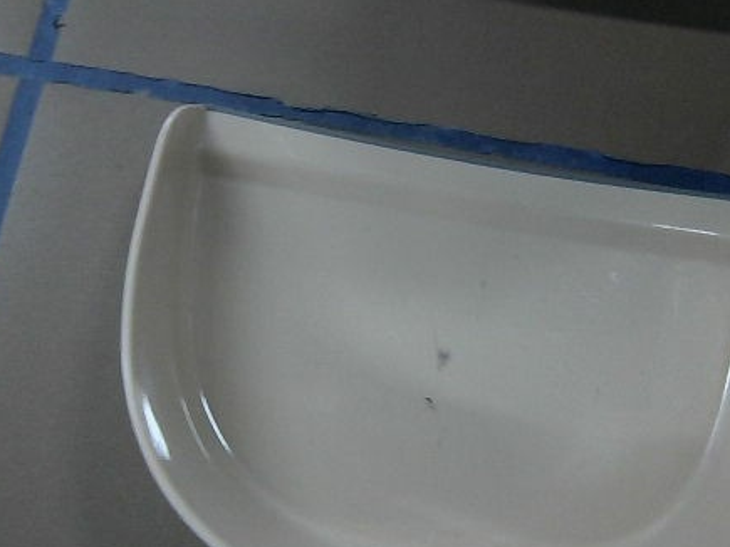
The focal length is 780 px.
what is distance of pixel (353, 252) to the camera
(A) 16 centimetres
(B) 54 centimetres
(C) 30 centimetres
C
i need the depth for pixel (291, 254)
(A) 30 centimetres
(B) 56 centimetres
A
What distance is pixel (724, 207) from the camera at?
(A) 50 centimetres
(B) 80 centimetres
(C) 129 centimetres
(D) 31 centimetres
D
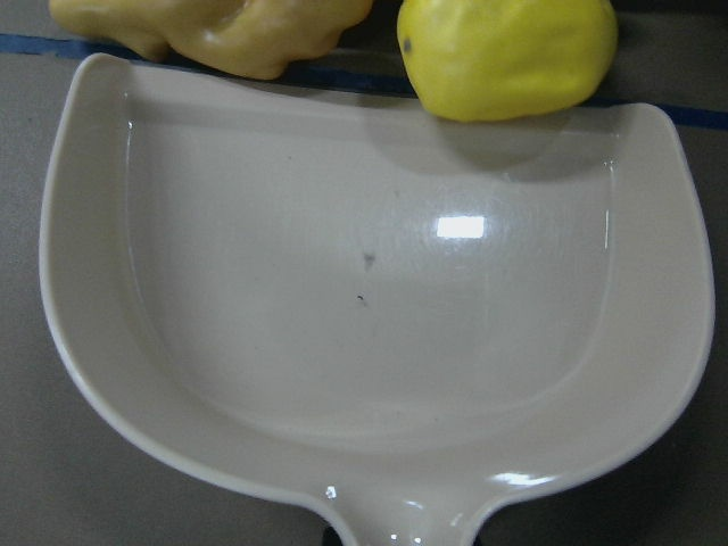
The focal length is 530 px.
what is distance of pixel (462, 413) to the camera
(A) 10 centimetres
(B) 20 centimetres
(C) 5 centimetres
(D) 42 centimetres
B
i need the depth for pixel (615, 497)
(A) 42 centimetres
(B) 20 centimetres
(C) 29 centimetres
B
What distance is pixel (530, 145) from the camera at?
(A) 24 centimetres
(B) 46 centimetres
A
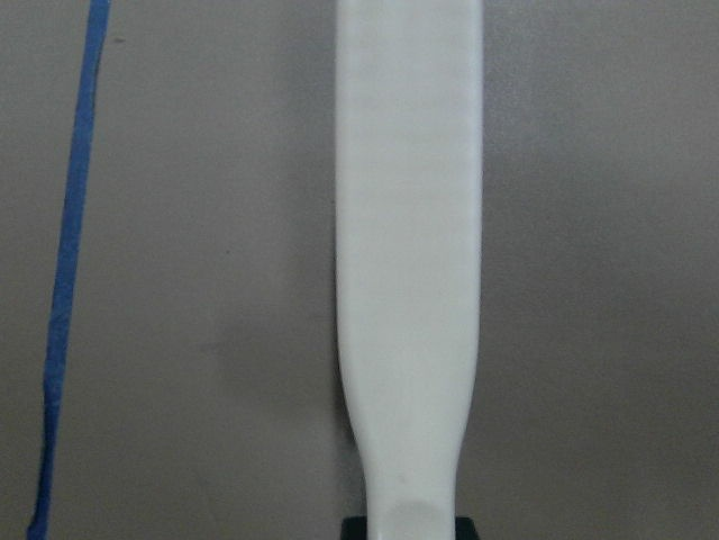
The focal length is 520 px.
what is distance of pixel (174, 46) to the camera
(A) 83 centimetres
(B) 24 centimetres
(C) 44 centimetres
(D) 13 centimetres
B
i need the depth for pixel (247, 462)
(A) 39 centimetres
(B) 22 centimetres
B
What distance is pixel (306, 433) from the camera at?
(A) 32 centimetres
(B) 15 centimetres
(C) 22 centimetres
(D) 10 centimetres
C
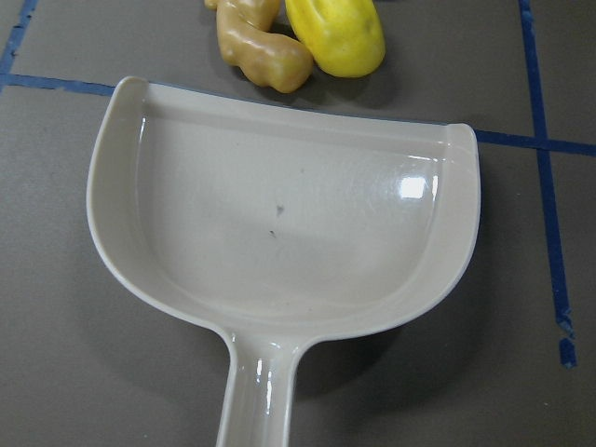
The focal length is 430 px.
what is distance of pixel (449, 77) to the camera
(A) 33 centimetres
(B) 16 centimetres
A
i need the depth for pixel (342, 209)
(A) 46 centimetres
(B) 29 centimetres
B
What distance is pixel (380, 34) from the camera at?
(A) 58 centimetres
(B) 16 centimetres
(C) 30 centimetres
C
